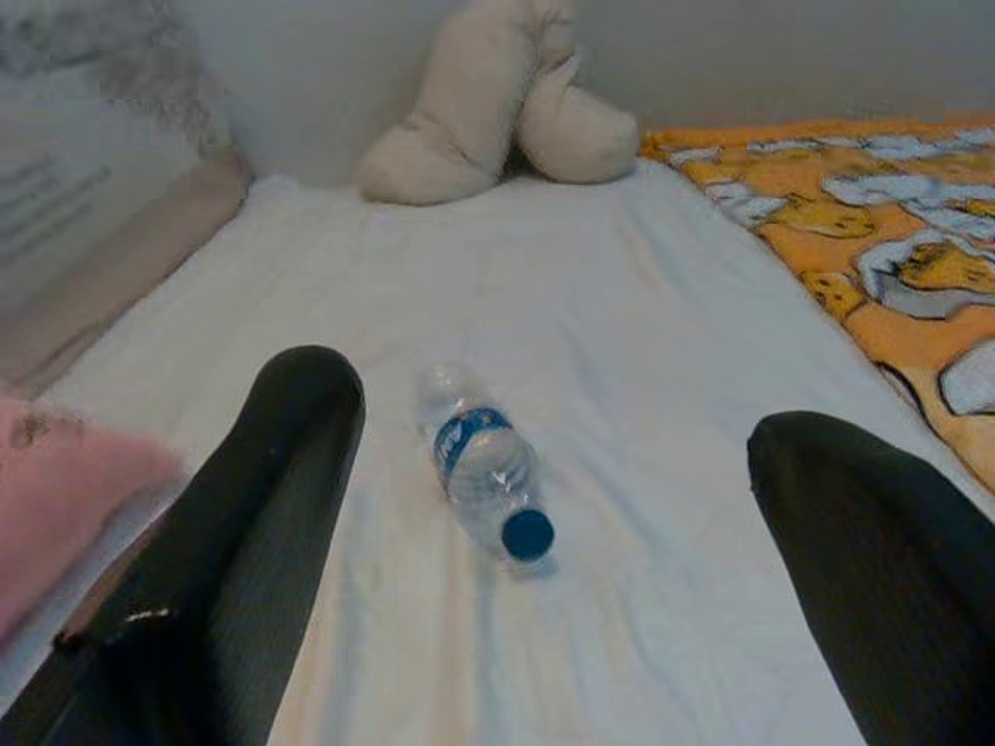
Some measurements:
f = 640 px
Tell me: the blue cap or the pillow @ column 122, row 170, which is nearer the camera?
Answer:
Looks like the blue cap.
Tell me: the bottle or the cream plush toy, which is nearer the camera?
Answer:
Looks like the bottle.
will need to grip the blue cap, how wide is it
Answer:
Around 2.9 cm across.
